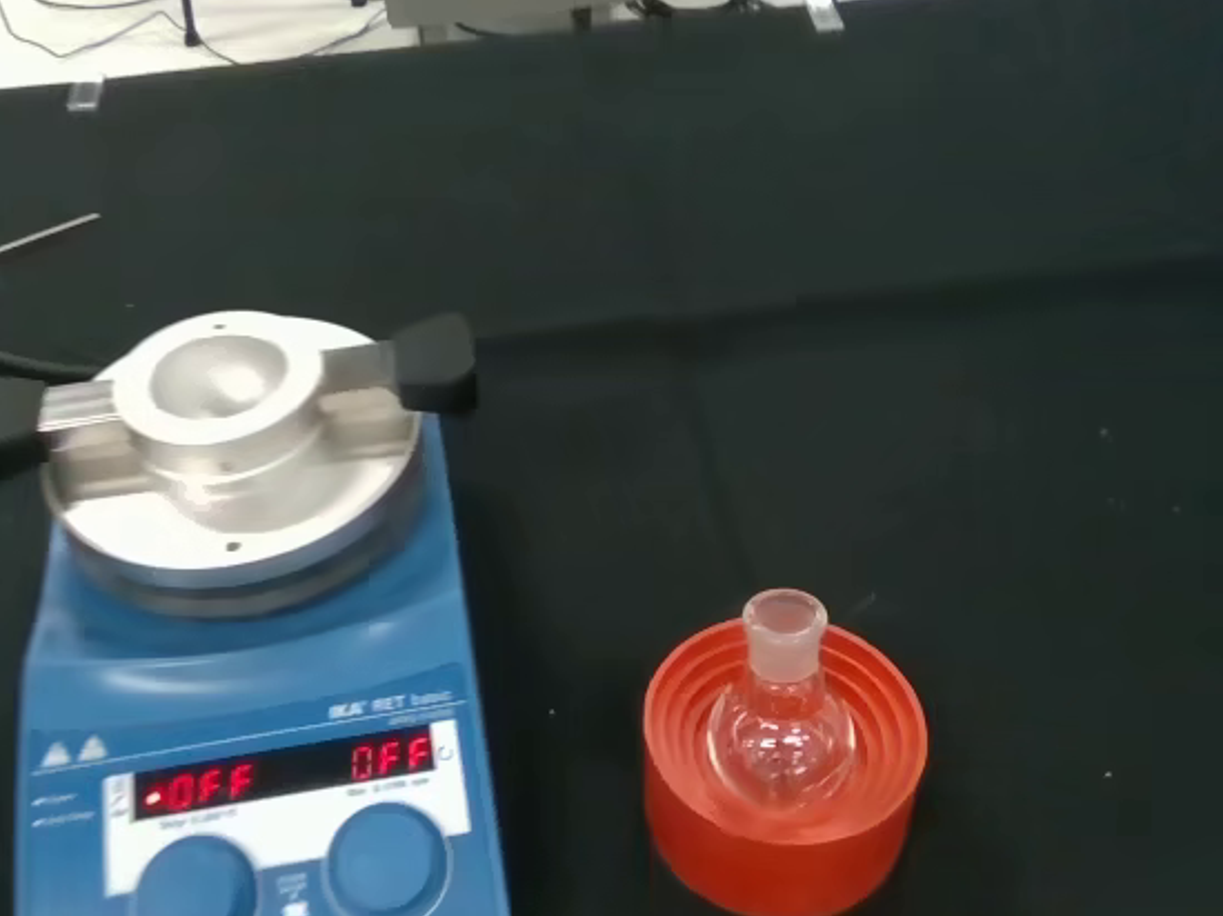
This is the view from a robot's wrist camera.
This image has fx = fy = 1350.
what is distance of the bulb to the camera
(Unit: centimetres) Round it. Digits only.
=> 45
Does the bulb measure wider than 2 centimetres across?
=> Yes.
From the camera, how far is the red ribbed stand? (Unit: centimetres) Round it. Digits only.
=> 44
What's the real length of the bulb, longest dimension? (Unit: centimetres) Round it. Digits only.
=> 8
